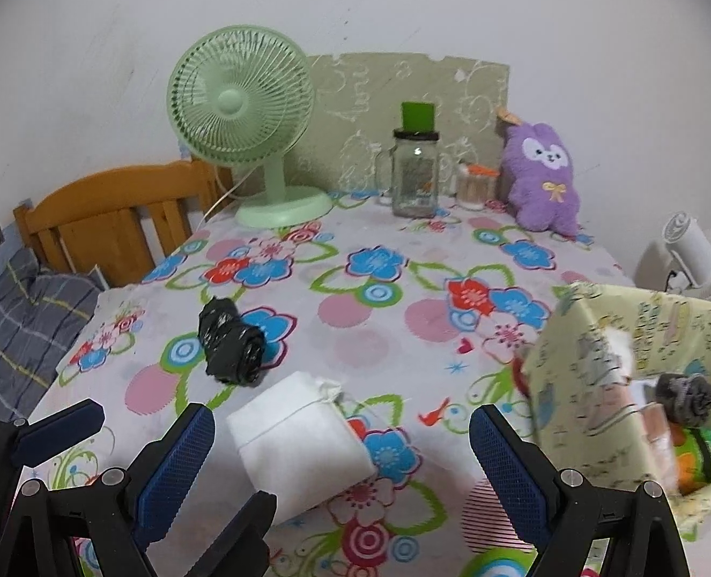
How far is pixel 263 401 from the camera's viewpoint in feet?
0.68

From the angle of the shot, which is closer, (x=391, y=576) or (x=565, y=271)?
(x=391, y=576)

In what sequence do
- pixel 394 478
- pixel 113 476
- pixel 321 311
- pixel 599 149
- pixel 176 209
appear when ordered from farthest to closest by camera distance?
1. pixel 176 209
2. pixel 599 149
3. pixel 321 311
4. pixel 394 478
5. pixel 113 476

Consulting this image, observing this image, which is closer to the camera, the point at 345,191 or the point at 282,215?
the point at 282,215

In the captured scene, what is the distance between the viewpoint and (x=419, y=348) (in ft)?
0.91

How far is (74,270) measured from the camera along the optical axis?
2.680 ft

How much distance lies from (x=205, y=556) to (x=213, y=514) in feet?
0.41

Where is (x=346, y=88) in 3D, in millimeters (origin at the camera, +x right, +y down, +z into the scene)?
(-12, -378, 540)

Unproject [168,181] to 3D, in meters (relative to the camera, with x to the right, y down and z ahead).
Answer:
(-0.413, -0.250, 0.630)

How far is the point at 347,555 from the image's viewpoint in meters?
0.14

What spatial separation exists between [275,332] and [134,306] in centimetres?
20.8

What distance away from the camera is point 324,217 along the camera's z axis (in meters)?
0.54

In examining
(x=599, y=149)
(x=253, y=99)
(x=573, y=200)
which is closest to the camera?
(x=253, y=99)

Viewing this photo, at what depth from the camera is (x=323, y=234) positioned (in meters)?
0.48

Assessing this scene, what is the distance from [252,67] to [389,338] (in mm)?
369

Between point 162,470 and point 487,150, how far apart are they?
0.67 m

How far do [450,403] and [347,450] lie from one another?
9.2 centimetres

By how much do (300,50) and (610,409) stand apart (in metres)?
0.47

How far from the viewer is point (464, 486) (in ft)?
0.56

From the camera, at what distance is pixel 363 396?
23.8cm

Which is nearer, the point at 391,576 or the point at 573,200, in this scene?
the point at 391,576

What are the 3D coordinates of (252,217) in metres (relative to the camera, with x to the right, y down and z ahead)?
(-0.168, -0.119, 0.520)

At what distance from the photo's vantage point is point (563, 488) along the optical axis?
0.194 feet
